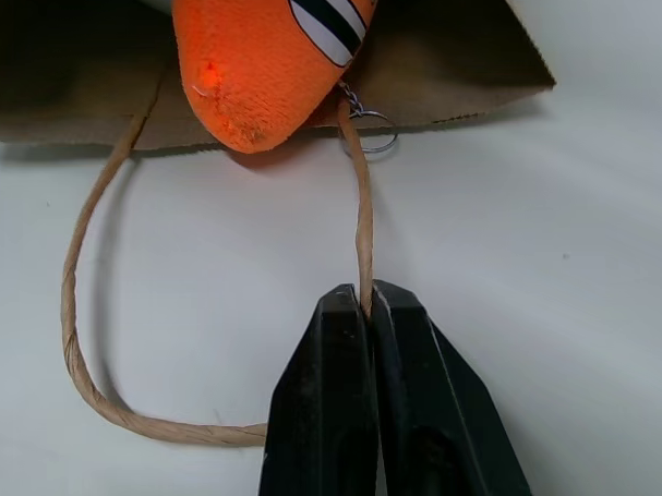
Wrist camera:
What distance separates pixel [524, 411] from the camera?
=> 9.4 centimeters.
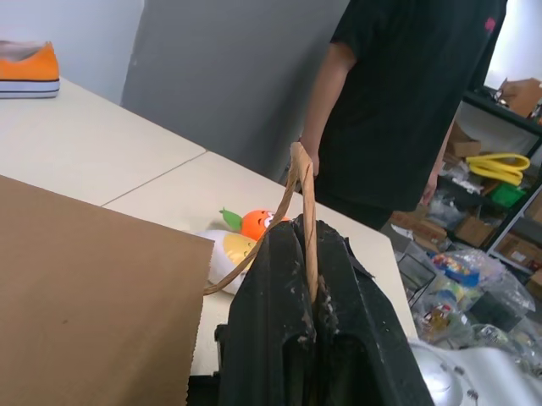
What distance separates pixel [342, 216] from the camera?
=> 62.0 centimeters.
